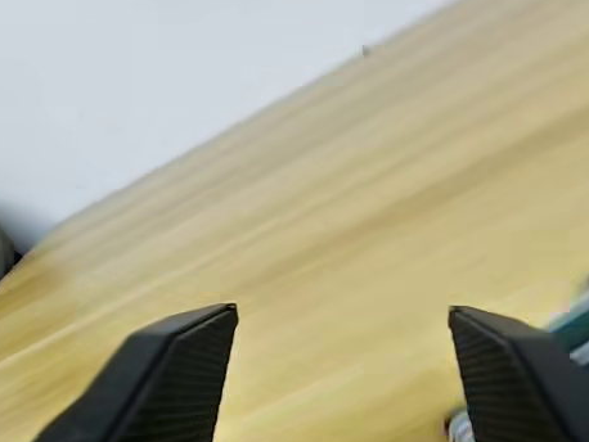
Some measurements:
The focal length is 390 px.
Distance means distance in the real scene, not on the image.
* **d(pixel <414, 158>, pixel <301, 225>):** 11.2cm
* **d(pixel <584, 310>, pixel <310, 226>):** 21.0cm
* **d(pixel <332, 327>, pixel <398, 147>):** 21.3cm
